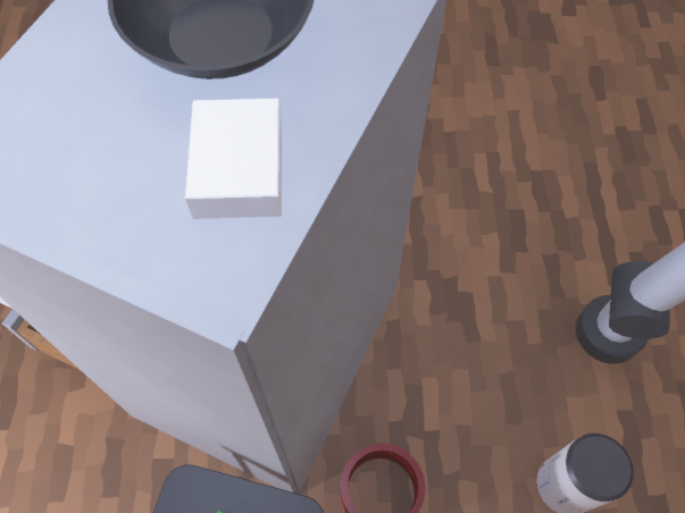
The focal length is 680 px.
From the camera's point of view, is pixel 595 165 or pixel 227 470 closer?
pixel 227 470

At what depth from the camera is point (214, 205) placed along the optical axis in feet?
1.163

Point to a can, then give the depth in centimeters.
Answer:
[585, 474], 66.8 centimeters

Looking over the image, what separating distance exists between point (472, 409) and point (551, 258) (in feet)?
0.782

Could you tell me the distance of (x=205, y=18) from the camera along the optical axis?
0.427m

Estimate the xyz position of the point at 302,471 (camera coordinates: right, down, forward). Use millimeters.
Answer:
(-42, 229, 726)

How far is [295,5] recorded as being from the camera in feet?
1.352

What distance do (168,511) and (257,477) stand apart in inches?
6.21

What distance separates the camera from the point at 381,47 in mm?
422

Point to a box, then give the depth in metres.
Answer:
[235,159], 0.357 metres

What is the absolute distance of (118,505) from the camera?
0.770 metres

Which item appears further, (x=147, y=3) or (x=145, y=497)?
(x=145, y=497)

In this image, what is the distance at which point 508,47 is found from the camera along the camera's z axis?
1.085m

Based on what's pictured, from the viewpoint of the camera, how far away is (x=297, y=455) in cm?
64.2

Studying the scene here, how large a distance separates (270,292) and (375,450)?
0.455 metres

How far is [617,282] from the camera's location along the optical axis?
0.770 meters

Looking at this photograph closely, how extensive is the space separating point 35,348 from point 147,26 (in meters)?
0.551

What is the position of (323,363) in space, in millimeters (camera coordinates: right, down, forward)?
(-16, 91, 577)

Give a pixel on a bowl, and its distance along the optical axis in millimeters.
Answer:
[209,26], 424 millimeters

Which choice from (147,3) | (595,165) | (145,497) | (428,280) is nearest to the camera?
(147,3)
